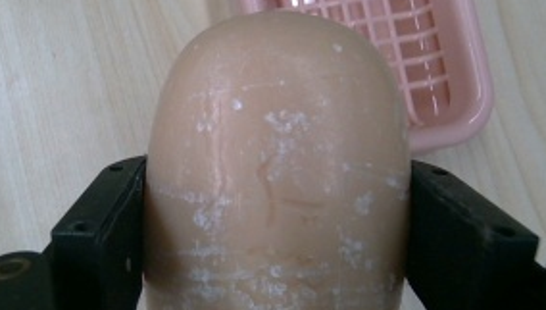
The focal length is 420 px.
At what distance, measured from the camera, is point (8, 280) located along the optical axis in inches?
2.31

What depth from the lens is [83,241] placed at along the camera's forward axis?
0.061 metres

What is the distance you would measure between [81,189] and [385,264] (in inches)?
5.26

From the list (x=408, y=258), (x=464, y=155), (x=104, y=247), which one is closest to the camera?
(x=104, y=247)

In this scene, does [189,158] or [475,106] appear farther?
[475,106]

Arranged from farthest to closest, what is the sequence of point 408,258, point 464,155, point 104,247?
point 464,155 > point 408,258 > point 104,247

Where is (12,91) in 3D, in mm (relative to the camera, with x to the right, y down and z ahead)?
(-111, -27, 167)

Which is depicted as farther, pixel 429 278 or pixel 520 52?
pixel 520 52

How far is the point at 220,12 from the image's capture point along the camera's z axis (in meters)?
0.183

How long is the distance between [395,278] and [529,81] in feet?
0.528

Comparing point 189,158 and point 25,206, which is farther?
point 25,206

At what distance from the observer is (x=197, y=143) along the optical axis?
71 millimetres

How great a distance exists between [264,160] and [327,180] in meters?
0.011

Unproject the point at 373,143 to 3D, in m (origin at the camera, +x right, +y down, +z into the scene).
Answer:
(0.018, -0.002, 0.076)

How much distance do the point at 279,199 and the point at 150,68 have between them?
0.129 m

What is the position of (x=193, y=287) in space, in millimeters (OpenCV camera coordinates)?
(-14, 23, 71)

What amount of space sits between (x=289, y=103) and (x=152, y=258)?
39 mm

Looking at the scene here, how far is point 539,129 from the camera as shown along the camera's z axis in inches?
7.90

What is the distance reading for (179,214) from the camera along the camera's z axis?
2.84 inches

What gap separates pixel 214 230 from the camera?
0.069 meters

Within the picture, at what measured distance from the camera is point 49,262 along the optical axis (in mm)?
62

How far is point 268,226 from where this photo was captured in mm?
68

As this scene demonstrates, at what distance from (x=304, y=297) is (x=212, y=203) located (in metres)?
0.022
